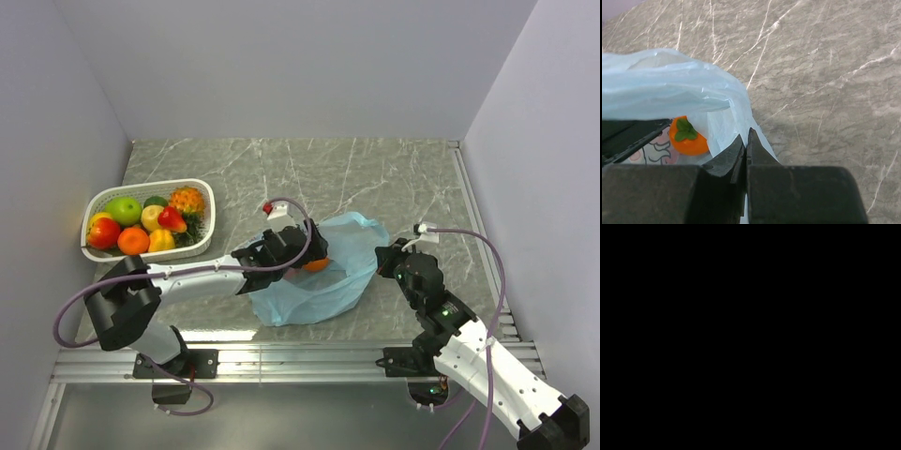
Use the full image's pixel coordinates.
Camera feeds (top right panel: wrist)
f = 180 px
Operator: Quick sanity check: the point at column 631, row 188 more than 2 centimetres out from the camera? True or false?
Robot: true
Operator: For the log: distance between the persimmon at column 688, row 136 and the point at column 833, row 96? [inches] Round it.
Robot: about 9 inches
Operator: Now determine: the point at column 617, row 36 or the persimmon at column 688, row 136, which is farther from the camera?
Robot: the point at column 617, row 36
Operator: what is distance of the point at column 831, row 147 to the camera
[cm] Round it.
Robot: about 24 centimetres
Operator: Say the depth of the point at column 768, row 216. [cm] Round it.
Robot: about 3 centimetres
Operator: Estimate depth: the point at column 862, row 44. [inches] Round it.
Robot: about 11 inches
